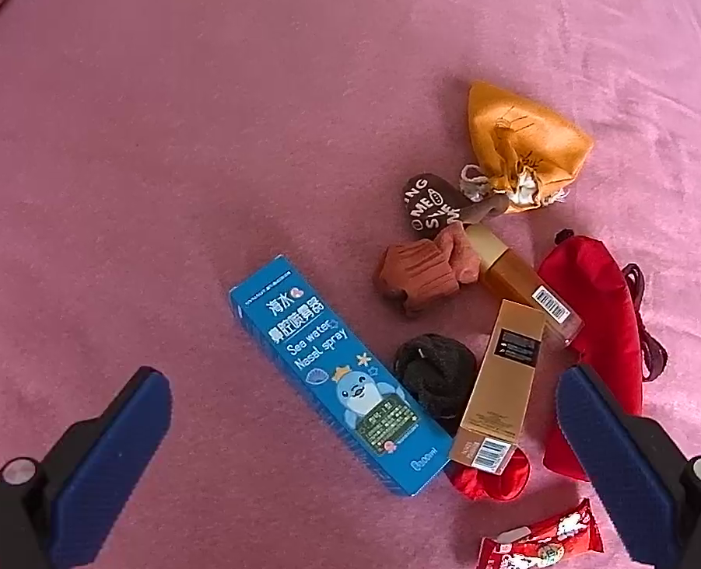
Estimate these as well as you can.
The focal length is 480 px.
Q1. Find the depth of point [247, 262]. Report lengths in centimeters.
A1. ~34.6 cm

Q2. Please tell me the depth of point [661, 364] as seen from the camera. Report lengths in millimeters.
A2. ~312 mm

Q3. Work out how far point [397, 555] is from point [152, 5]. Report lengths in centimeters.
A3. ~54.4 cm

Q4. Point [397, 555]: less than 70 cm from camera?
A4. yes

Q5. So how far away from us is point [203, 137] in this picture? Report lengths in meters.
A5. ~0.372 m

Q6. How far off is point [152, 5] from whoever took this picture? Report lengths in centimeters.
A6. ~40.9 cm

